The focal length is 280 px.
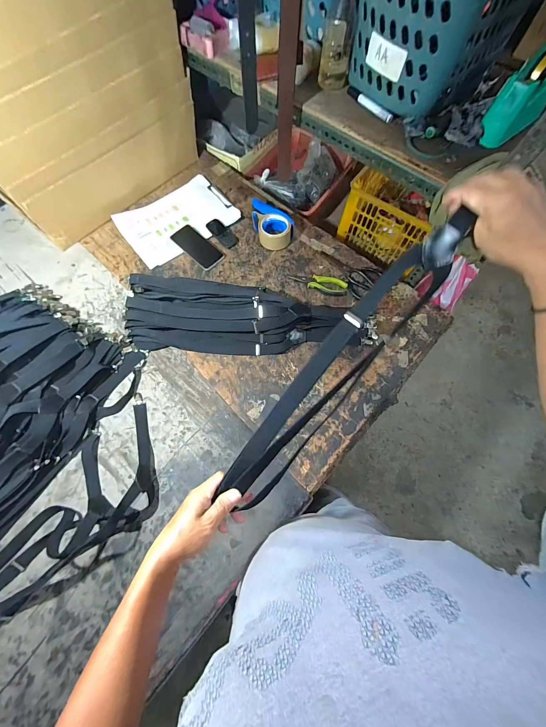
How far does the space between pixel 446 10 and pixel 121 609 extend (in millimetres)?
978

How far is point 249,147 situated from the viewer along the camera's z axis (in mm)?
1012

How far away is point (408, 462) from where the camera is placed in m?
1.359

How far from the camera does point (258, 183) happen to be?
3.292ft

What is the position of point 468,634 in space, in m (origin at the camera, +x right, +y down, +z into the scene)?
(0.127, 0.176, 0.182)

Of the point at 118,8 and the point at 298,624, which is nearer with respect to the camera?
the point at 298,624

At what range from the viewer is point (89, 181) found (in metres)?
0.736

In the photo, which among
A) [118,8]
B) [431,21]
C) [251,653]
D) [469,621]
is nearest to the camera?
[469,621]

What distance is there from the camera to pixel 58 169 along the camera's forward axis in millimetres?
661

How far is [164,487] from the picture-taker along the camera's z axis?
611 millimetres

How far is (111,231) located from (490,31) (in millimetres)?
965

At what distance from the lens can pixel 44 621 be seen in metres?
0.520

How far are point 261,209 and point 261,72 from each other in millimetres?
302

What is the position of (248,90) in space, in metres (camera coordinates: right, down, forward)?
(-0.048, -0.528, 0.544)

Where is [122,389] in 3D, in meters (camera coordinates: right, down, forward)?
(-0.367, 0.063, 0.687)

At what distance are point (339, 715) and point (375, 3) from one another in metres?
0.940

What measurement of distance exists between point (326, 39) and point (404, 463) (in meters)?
1.490

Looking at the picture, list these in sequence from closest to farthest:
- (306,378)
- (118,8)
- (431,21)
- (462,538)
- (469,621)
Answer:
(469,621)
(306,378)
(431,21)
(118,8)
(462,538)

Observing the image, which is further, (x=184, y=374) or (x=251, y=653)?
(x=184, y=374)

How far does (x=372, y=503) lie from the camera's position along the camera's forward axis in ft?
4.075

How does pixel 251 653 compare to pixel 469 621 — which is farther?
pixel 251 653

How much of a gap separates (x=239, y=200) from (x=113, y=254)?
421 millimetres

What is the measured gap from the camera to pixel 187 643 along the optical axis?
514mm
